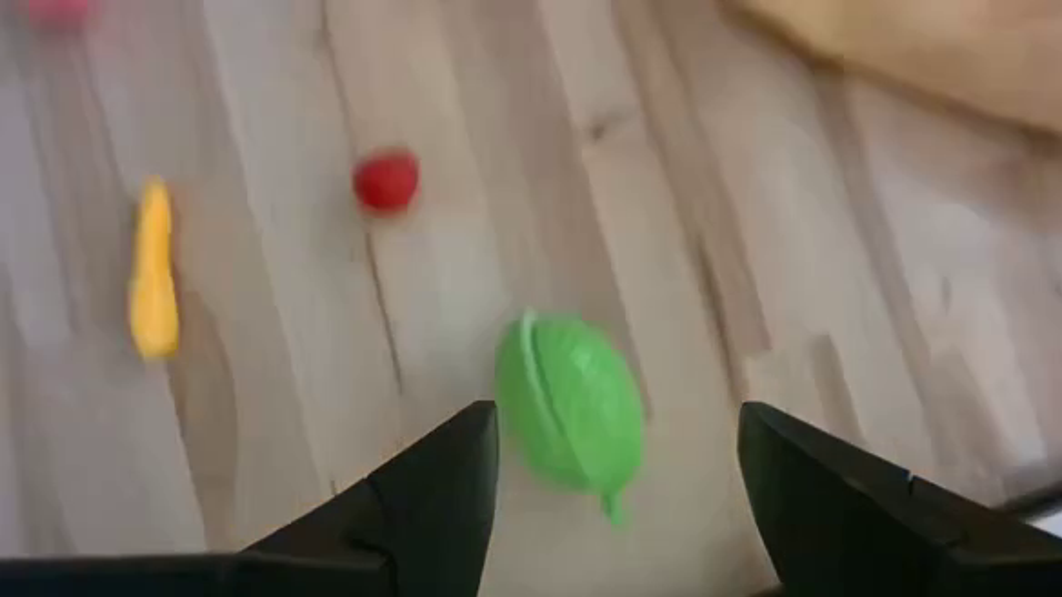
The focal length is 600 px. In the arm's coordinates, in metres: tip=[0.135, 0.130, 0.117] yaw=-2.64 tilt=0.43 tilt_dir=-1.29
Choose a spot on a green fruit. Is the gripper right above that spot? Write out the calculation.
Green fruit: pixel (568, 404)
Going straight down, the gripper lands at: (580, 398)
Offset right in the picture ≈ -0.005 m
Offset up in the picture ≈ -0.002 m
Picture right, in the arm's axes = (cos(yaw), sin(yaw)) = (cos(-2.64), sin(-2.64)) = (-0.877, -0.481)
Picture up, in the arm's axes = (-sin(yaw), cos(yaw)) = (0.481, -0.877)
Move = offset right × picture right + offset up × picture up = -0.005 × (-0.877, -0.481) + (-0.002) × (0.481, -0.877) = (0.003, 0.004) m
New position = tip + move = (0.135, 0.130) + (0.003, 0.004) = (0.138, 0.134) m
Length of the move = √(0.003² + 0.004²) = 0.005 m
Lined up (within 0.02 m)? 0.005 < 0.02, so yes
